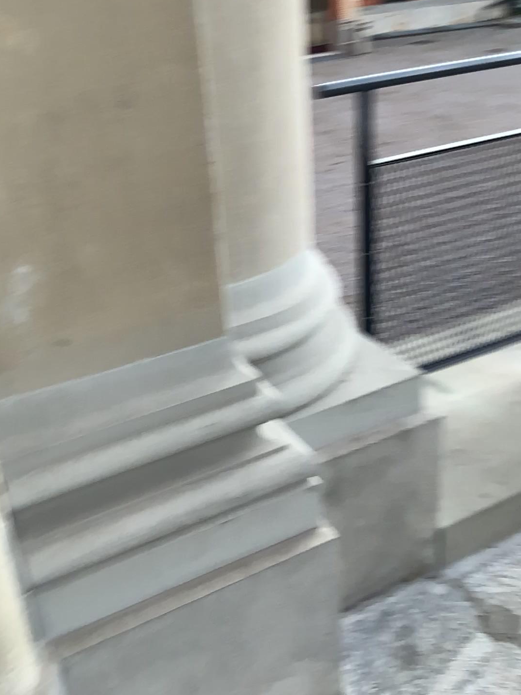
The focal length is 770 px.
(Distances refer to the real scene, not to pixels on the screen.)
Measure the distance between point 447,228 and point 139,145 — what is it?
1208mm

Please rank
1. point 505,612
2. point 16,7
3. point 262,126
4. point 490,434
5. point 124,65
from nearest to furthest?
1. point 16,7
2. point 124,65
3. point 262,126
4. point 505,612
5. point 490,434

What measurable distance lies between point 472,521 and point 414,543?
0.19 m

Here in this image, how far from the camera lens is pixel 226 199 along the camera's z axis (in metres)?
1.23

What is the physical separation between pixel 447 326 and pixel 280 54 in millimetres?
1122

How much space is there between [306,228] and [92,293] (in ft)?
1.81

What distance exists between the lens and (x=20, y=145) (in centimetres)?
106

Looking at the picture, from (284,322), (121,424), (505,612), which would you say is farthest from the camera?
(505,612)

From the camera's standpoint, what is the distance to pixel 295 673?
5.17ft

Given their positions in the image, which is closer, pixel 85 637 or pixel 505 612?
pixel 85 637

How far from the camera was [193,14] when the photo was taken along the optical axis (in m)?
1.08

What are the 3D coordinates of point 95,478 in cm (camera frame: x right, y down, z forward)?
(-27, 22, 128)

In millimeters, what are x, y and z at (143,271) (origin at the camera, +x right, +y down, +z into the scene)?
(-187, -120, 1220)

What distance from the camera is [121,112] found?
110cm

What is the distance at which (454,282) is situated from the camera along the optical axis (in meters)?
2.21

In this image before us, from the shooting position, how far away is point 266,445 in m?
1.40

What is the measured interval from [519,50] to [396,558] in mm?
1315

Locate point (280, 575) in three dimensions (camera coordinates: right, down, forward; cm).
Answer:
(4, 42, 144)

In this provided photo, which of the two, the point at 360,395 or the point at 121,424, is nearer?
the point at 121,424

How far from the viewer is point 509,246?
2257 mm

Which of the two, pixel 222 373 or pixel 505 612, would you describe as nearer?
pixel 222 373

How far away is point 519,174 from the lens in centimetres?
218

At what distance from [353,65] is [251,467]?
2.81ft
